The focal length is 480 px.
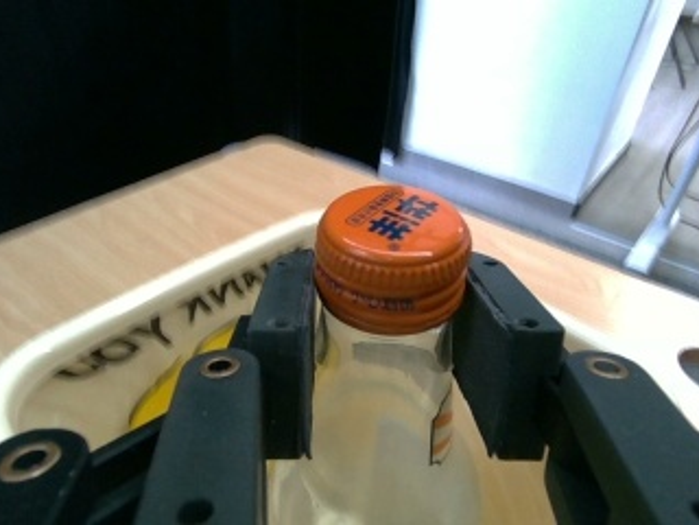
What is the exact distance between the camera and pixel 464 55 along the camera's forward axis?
170.9 cm

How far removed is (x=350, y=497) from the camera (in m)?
0.093

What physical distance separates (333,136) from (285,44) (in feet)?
1.052

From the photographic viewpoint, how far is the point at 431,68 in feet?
5.951

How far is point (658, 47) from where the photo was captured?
1.688 meters

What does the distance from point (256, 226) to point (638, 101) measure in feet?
6.347

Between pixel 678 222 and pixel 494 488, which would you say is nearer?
pixel 494 488

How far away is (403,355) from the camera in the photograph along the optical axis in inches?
3.36

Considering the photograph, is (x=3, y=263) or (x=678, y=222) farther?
(x=678, y=222)

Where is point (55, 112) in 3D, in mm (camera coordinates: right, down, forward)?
(-674, -344, 1073)

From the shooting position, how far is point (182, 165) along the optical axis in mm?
1413

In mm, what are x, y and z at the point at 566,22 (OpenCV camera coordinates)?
(667, -735, 1457)

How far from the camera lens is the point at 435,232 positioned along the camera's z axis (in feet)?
0.272

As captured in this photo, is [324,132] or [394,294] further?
[324,132]

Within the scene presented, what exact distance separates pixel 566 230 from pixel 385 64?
3.041ft

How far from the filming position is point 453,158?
6.310 feet

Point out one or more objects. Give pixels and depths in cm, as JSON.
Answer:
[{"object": "orange ribbed screw cap", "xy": [394, 257], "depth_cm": 7.7}]

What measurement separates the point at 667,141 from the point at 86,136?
8.611 ft
